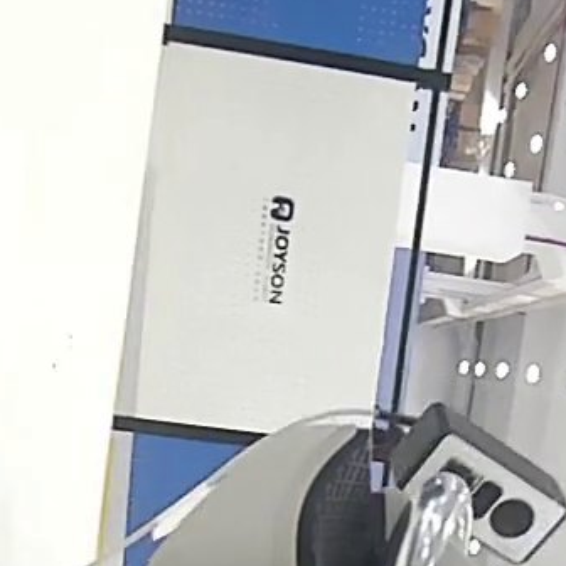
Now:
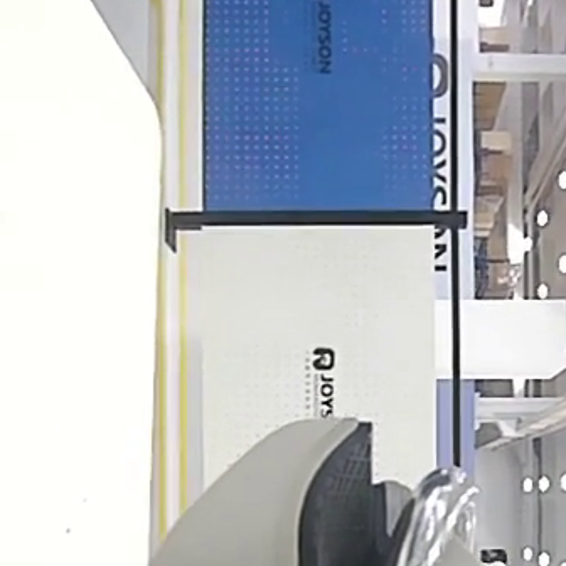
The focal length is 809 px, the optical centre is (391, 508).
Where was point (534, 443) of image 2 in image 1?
[477, 327]
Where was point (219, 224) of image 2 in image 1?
[189, 43]
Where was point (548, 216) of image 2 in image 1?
[527, 89]
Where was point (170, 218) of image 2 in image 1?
hidden
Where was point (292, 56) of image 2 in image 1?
out of view
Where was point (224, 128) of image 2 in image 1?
out of view
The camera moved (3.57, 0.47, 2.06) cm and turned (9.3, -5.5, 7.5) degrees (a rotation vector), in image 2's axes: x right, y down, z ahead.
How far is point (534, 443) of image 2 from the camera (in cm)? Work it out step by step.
Match in image 1: (477, 327)
Lens distortion: small
Corrected for the turn = (477, 327) rotated by (-9.3, 5.5, -7.5) degrees = (538, 445)
Parallax in x = 538 - 534 = 4 px, too small to triangulate
Depth ≈ 698.8 cm
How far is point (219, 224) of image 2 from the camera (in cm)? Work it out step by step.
Match in image 1: (189, 43)
Lens distortion: too large to triangulate
Depth ≈ 310.2 cm
